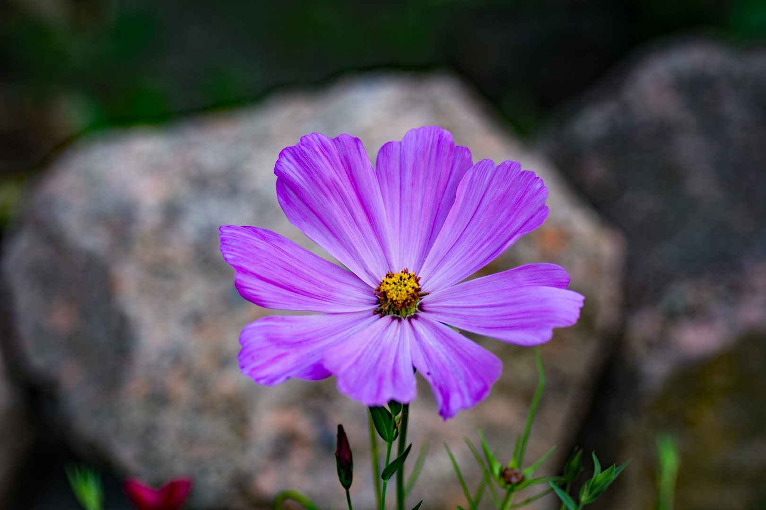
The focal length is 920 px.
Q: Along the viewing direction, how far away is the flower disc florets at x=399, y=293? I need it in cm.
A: Approx. 19.7cm
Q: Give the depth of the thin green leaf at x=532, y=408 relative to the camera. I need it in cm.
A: Approx. 20.2cm
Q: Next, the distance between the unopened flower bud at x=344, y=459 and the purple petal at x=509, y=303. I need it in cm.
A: Approx. 4.4cm
